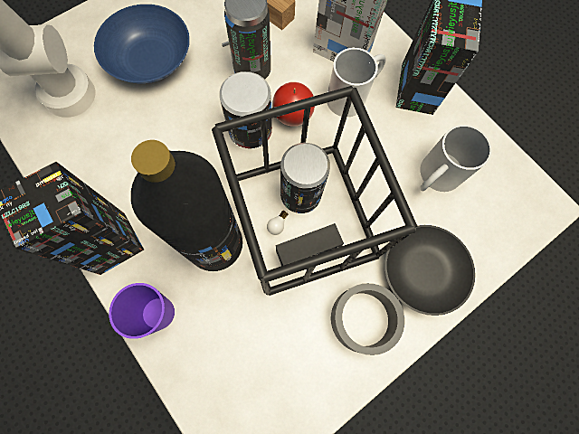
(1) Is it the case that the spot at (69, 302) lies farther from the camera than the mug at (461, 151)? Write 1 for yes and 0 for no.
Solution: 1
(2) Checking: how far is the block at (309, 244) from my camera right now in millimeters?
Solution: 559
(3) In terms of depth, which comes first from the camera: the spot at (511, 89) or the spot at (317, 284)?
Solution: spot at (317, 284)
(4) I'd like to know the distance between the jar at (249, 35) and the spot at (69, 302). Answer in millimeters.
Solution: 1043
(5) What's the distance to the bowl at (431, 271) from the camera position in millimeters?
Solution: 592
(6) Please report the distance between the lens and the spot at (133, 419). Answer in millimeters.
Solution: 1118
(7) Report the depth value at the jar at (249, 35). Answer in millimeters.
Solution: 567
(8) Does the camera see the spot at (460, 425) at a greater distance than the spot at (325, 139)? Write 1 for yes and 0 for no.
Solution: 1
